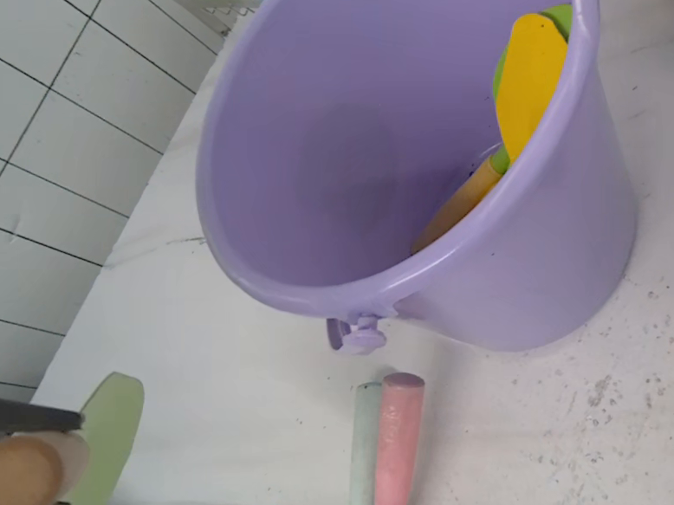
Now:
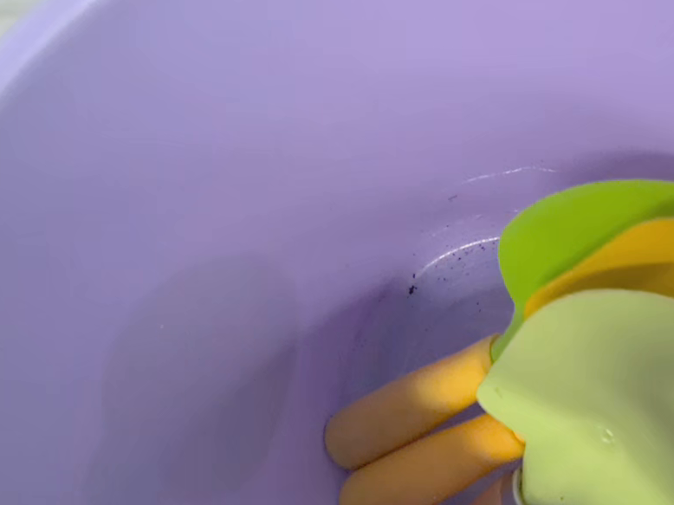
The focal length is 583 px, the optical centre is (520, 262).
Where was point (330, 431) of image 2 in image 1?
[413, 236]
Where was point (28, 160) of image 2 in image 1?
[287, 25]
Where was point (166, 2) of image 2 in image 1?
out of view
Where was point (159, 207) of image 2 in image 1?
[332, 62]
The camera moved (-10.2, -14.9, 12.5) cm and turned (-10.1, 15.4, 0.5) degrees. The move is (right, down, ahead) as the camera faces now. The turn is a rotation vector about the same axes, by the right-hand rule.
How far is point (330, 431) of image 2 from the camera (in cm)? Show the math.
In image 1: (413, 236)
Lens distortion: small, but non-square pixels can throw off triangulation
Estimated depth ≈ 23.9 cm
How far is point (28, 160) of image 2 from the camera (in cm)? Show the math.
In image 1: (287, 25)
Lens distortion: small, but non-square pixels can throw off triangulation
Estimated depth ≈ 12.1 cm
